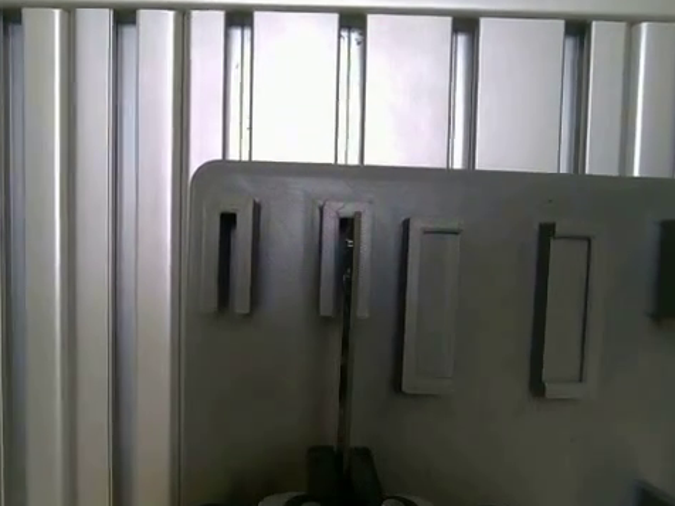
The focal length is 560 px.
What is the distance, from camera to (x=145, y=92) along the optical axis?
0.196 m

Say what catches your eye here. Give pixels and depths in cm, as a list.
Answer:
- fixture plate (270, 401): 18.9 cm
- narrow raised slot block (343, 260): 17.5 cm

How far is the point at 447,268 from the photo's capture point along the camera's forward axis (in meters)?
0.186

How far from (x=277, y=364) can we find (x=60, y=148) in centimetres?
10.8

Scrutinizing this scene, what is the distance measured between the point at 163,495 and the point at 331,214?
0.387 feet

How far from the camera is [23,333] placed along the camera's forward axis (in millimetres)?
192

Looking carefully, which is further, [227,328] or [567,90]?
[567,90]

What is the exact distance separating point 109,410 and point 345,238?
0.105m

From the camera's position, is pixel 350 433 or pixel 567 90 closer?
pixel 350 433

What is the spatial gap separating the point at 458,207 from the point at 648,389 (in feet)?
0.303

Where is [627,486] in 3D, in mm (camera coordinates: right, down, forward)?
(102, 82, 197)

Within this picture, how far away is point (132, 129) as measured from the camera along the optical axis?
0.648 feet

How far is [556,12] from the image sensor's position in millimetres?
208

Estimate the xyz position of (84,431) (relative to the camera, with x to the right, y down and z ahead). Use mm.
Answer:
(-91, 64, 191)

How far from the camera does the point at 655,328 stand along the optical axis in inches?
7.83

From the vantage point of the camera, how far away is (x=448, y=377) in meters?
0.185

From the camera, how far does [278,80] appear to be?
199 millimetres
